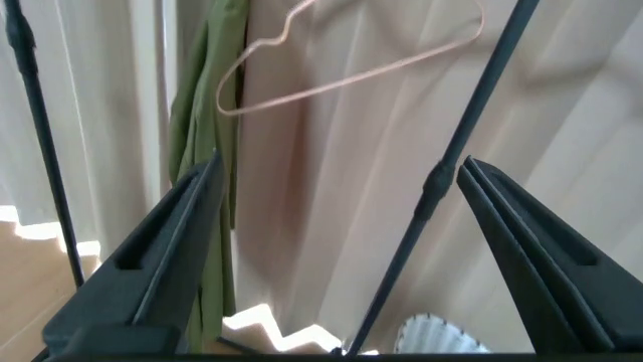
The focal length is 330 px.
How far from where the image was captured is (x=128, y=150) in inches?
31.17

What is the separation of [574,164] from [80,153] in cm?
111.1

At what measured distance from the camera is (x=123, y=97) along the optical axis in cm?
71.0

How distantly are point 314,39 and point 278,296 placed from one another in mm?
766

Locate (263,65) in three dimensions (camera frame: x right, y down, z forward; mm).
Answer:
(-106, -224, 630)

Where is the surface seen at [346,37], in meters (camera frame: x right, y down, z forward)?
(0.048, -0.254, 0.574)

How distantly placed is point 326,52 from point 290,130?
0.590ft

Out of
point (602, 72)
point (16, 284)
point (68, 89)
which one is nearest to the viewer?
point (602, 72)

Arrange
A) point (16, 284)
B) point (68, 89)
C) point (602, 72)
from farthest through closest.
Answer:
point (16, 284) → point (68, 89) → point (602, 72)

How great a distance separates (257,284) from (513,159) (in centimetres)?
77.7

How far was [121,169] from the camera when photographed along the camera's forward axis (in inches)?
32.95

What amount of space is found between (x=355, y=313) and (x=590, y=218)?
25.53 inches

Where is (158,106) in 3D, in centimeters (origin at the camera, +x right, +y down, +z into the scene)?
(-34.3, -16.4, 70.0)

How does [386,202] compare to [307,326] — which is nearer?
[386,202]

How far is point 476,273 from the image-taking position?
0.813 meters

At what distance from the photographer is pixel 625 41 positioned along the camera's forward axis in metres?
0.513

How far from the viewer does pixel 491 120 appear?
0.614 meters

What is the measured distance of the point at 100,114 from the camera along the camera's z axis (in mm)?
751

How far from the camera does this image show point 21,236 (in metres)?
1.095

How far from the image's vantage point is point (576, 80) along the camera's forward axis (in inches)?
21.80

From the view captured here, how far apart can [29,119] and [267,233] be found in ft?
2.075

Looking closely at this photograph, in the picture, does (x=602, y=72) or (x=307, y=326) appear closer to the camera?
(x=602, y=72)

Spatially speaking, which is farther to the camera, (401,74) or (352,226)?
(352,226)
